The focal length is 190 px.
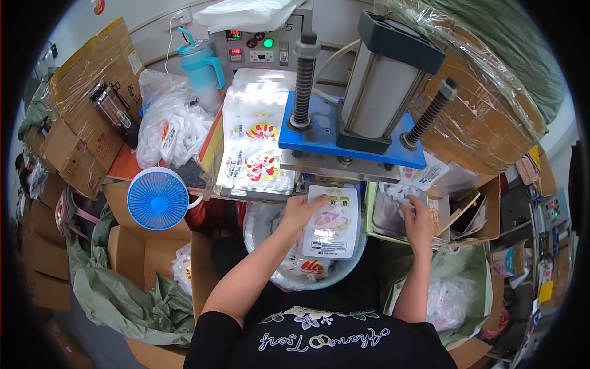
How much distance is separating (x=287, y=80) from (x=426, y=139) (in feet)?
1.301

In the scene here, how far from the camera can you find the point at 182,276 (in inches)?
28.01

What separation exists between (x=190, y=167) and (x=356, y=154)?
1.510 ft

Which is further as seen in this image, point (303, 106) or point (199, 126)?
point (199, 126)

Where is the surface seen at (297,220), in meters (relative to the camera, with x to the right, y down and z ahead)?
(-0.001, 0.063, 0.352)

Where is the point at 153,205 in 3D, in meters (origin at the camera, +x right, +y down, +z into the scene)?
(-0.345, 0.042, 0.353)

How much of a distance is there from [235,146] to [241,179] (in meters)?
0.094

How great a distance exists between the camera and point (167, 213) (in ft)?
1.297

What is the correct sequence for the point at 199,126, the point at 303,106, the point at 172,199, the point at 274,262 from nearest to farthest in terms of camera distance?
the point at 303,106, the point at 274,262, the point at 172,199, the point at 199,126

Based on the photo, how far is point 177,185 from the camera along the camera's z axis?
407 millimetres

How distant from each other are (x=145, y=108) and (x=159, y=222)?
0.440 m

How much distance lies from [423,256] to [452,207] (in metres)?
0.229

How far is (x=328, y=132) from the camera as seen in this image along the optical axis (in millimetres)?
261

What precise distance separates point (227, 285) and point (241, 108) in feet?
1.437

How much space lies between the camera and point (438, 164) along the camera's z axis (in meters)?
0.353

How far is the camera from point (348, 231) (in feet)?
1.274

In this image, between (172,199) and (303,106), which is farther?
(172,199)

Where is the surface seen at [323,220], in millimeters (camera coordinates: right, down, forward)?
(52, 68, 390)

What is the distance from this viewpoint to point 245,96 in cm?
47.3

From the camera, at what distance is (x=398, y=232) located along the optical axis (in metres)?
0.453

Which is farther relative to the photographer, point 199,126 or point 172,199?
point 199,126

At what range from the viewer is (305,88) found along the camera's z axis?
0.202 meters

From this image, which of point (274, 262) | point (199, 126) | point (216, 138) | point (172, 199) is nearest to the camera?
point (274, 262)
